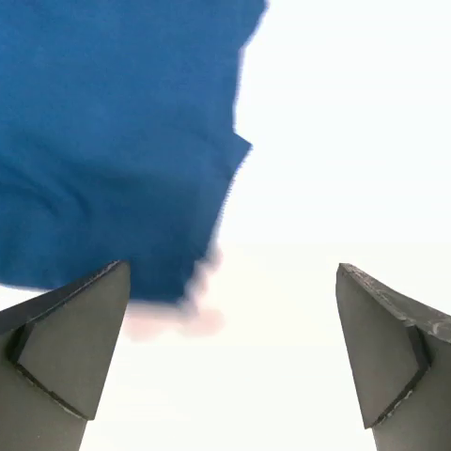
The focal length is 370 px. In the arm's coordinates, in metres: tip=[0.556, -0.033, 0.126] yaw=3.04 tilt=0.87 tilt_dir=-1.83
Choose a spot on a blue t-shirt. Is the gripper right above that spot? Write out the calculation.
Blue t-shirt: at (91, 132)
Going straight down, the gripper lands at: (210, 249)
Error right in the picture: about -0.061 m
Error up in the picture: about 0.061 m
Picture right, in the arm's axes = (cos(yaw), sin(yaw)) = (cos(3.04), sin(3.04)) = (-0.995, 0.101)
Picture up, in the arm's axes = (-sin(yaw), cos(yaw)) = (-0.101, -0.995)
Move = error right * picture right + error up * picture up = -0.061 * (-0.995, 0.101) + 0.061 * (-0.101, -0.995) = (0.055, -0.067) m
New position = tip + move = (0.556, -0.033) + (0.055, -0.067) = (0.611, -0.100) m
Length of the move = sqrt(0.055^2 + (-0.067)^2) = 0.087 m
Lined up (within 0.02 m)? 0.087 >= 0.02, so no
